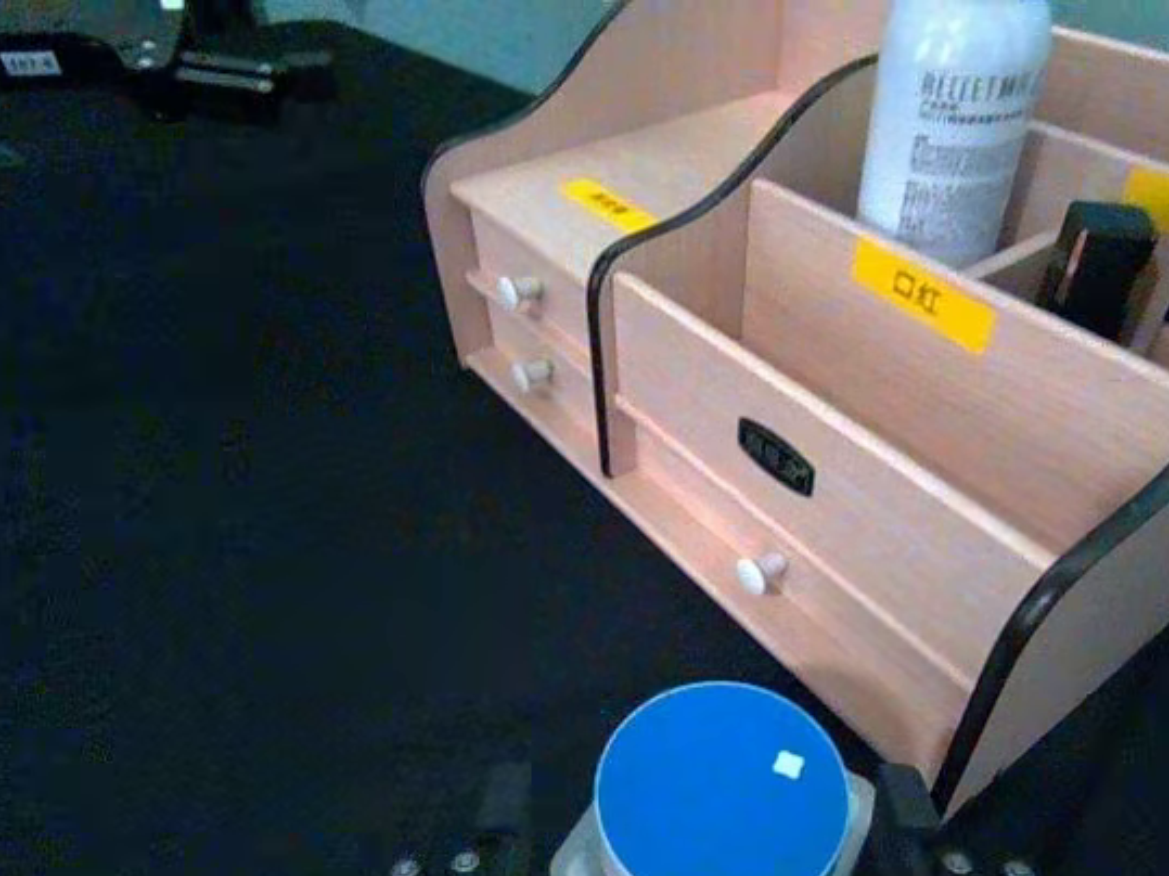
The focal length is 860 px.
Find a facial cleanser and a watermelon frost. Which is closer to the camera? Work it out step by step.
Facial cleanser: pixel (957, 120), depth ≈ 22.6 cm
Watermelon frost: pixel (718, 805), depth ≈ 17.5 cm
Depths: 17.5 < 22.6
Closer to the camera: watermelon frost
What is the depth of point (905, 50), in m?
0.224
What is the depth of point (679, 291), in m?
0.288
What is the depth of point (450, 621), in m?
0.284
